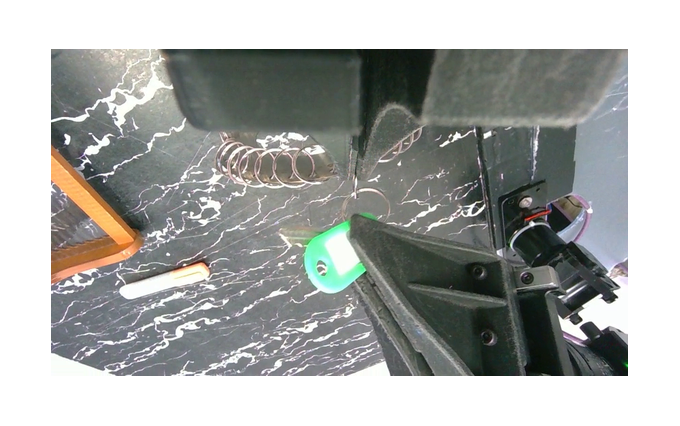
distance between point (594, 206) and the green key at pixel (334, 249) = 56 cm.
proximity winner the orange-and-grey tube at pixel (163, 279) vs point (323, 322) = The orange-and-grey tube at pixel (163, 279).
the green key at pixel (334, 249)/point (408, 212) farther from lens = Point (408, 212).
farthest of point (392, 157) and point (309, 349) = Point (309, 349).
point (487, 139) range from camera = 36 cm.
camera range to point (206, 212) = 35 cm.
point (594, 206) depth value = 48 cm.
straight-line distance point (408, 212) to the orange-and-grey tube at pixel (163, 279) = 34 cm.
